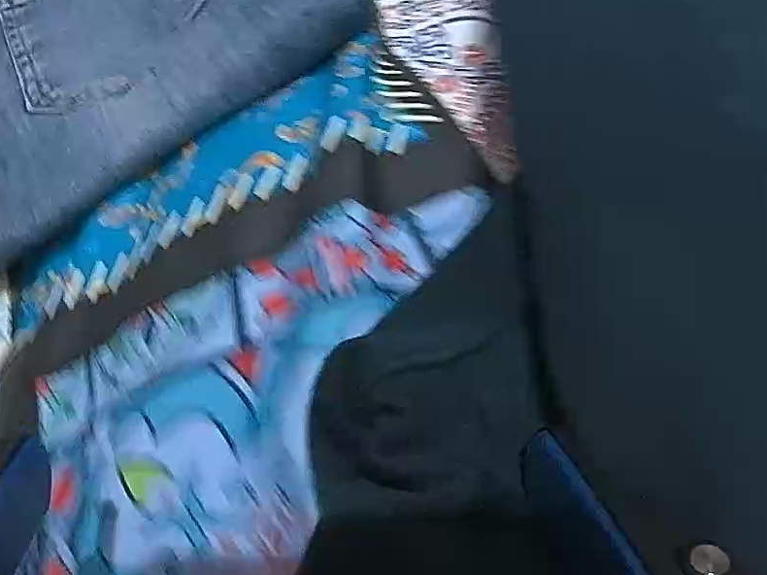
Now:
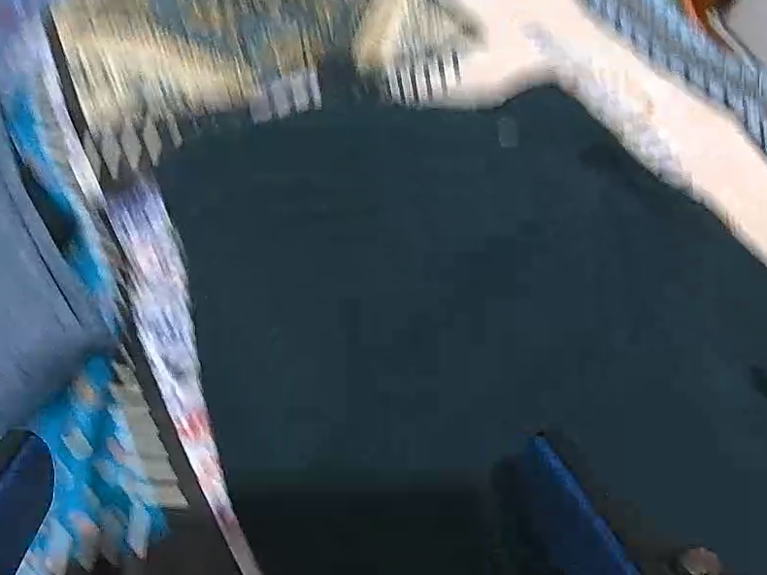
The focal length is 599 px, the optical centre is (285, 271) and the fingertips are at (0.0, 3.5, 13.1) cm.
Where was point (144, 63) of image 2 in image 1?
out of view
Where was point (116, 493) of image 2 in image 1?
[380, 112]
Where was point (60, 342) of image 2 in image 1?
out of view
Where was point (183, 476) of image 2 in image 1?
[436, 106]
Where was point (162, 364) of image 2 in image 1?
[410, 62]
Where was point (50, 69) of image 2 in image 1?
out of view
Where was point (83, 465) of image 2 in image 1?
[352, 91]
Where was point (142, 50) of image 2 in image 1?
out of view
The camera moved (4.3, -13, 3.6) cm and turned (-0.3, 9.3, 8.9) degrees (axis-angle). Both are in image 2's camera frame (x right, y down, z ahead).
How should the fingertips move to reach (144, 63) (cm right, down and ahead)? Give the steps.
In image 1: out of view, so can't triangulate
Depth by eye ~ 27.8 cm
Right of the camera ~ -7.0 cm
Down from the camera ~ -10.3 cm
Offset = (right, down, depth) - fingertips = (-7.0, -10.3, 27.8) - (0.0, 3.5, 13.1) = (-7.0, -13.8, 14.7) cm
Is that point where the fingertips would close? no
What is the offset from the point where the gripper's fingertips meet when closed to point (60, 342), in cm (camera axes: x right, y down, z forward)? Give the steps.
In image 1: out of view, so can't triangulate
Depth by eye ~ 17.9 cm
Right of the camera ~ -7.1 cm
Down from the camera ~ 2.2 cm
Offset = (right, down, depth) - fingertips = (-7.1, 2.2, 17.9) - (0.0, 3.5, 13.1) = (-7.1, -1.3, 4.8) cm
Is that point where the fingertips would close? no
